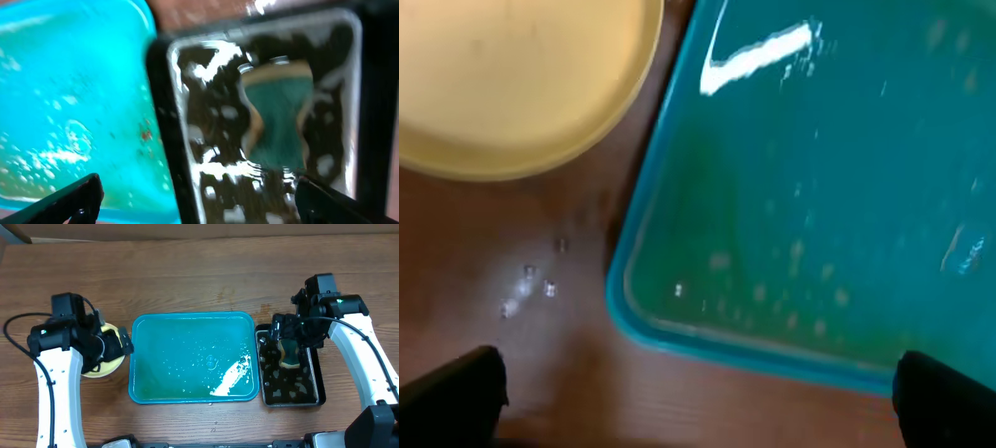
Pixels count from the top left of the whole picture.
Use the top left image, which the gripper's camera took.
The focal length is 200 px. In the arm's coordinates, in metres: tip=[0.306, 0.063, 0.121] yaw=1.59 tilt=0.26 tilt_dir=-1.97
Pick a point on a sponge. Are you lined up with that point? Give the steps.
Sponge: pixel (278, 118)
Where the gripper would land: (226, 107)
Offset right in the picture ≈ 0.047 m
Offset up in the picture ≈ 0.001 m
Picture right, in the arm's axes = (cos(yaw), sin(yaw)) = (cos(1.59), sin(1.59)) = (-0.019, 1.000)
Picture up, in the arm's axes = (-sin(yaw), cos(yaw)) = (-1.000, -0.019)
Move = offset right × picture right + offset up × picture up = 0.047 × (-0.019, 1.000) + 0.001 × (-1.000, -0.019) = (-0.002, 0.047) m
Target = tip + move = (0.306, 0.063) + (-0.002, 0.047) = (0.304, 0.110) m
Distance to move = √((-0.002)² + 0.047²) = 0.047 m
Lined up (within 0.02 m)? 0.047 ≥ 0.02, so no
